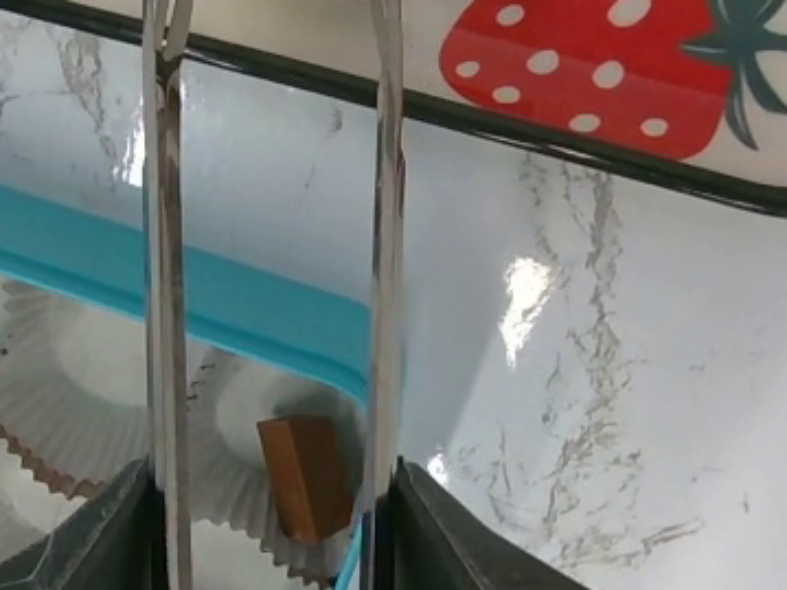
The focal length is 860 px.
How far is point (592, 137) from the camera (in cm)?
21.1
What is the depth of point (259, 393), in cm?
25.7
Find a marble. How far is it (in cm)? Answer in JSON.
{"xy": [713, 409], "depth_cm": 24.3}
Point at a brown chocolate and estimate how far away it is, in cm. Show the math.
Position in the image: (303, 459)
Endpoints: (293, 418), (324, 541)
Span in the image = √((324 − 293)² + (541 − 418)²) = 127 px
Physical span ≈ 3.6 cm
Distance = focal length × physical span / span in the image = 860 × 3.6 / 127 = 24.4 cm
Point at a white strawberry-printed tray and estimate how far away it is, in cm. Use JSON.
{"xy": [737, 18], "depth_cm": 20.7}
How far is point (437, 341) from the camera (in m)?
0.250
